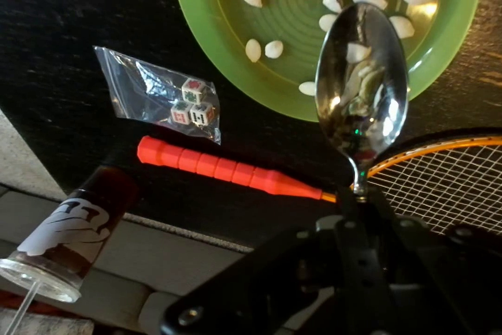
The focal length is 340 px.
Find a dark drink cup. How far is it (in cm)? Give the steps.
Position in the image: (69, 232)
Endpoints: (37, 282), (102, 167)
Size in pixels = sqrt((102 - 37)**2 + (282 - 167)**2) = 132 px
Real size ~ 15.0 cm
Depth = focal length * real size / size in pixels = 340 * 15.0 / 132 = 38.6 cm
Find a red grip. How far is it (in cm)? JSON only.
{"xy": [208, 165], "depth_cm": 35.7}
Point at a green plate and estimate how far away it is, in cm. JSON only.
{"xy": [274, 101], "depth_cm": 28.2}
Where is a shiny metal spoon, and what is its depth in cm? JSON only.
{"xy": [364, 135], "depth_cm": 15.6}
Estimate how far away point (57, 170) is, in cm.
49.4
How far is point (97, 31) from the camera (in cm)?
29.6
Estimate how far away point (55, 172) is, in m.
0.499
